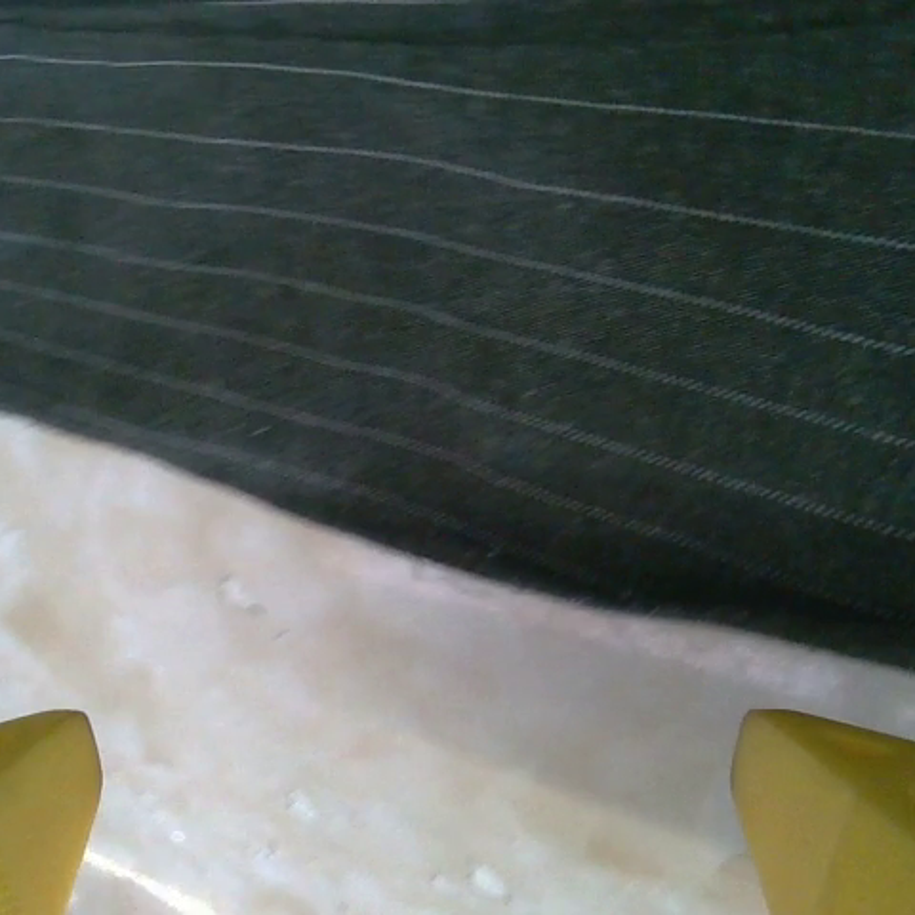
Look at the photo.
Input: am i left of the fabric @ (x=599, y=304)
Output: Yes.
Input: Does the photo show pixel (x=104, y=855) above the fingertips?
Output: No.
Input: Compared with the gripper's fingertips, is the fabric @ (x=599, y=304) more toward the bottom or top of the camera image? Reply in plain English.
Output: The fabric @ (x=599, y=304) is closer to the top edge than the gripper's fingertips.
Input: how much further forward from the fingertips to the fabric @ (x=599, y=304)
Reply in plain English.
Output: Measured along the approach axis, the fingertips are short of the fabric @ (x=599, y=304) by 0.043 metres.
